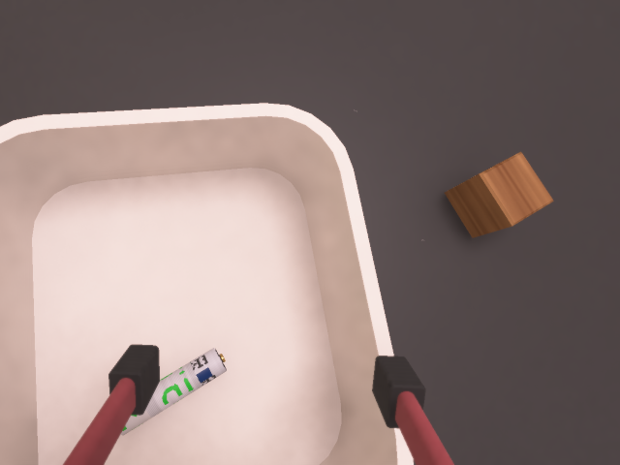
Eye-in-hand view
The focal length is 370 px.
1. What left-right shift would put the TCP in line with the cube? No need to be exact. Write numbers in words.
Right: four inches.
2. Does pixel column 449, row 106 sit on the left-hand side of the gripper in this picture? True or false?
False.
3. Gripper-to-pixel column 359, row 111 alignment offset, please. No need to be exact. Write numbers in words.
Right: two inches and up: three inches.
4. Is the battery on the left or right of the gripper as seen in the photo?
Left.
